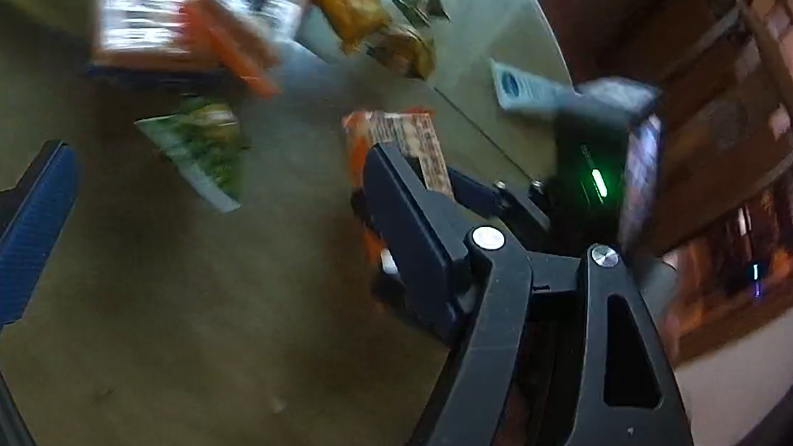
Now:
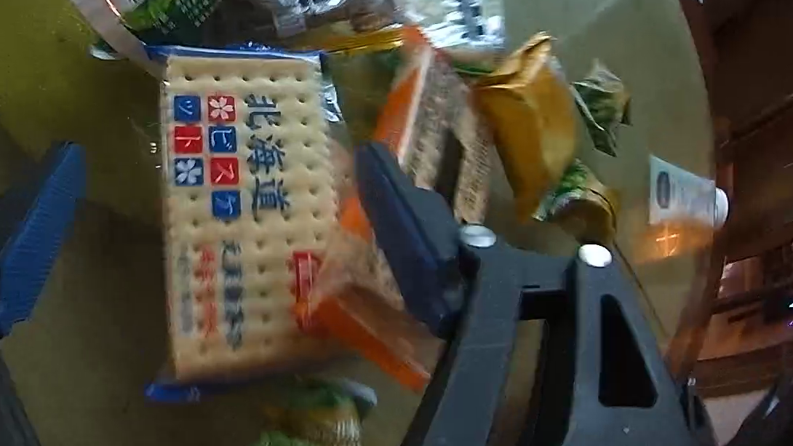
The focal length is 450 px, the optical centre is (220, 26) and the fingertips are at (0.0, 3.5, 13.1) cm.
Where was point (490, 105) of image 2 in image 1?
out of view
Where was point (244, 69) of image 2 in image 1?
out of view
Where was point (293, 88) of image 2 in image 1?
out of view
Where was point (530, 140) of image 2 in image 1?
out of view
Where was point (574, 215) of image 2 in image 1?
[394, 53]
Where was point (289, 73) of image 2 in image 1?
out of view
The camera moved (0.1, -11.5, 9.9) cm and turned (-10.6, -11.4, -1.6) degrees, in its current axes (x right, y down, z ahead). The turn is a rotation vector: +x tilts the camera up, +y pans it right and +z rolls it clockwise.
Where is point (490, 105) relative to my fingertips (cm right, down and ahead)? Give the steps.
Same point in image 1: out of view, so can't triangulate
Estimated depth ≈ 15.6 cm
Right of the camera ≈ 10.9 cm
Down from the camera ≈ 3.2 cm
Offset = (right, down, depth) − fingertips = (10.9, 3.2, 15.6) − (0.0, 3.5, 13.1) = (10.9, -0.3, 2.5) cm
Between the fingers? no
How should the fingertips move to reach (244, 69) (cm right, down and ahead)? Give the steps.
Same point in image 1: out of view, so can't triangulate
Estimated depth ≈ 13.6 cm
Right of the camera = (x − centre x) × depth ÷ focal length = (244 − 220) × 13.6 ÷ 450 = 0.7 cm
Down from the camera = (y − centre y) × depth ÷ focal length = (69 − 26) × 13.6 ÷ 450 = 1.3 cm
Offset = (right, down, depth) − fingertips = (0.7, 1.3, 13.6) − (0.0, 3.5, 13.1) = (0.7, -2.2, 0.5) cm
Between the fingers? no
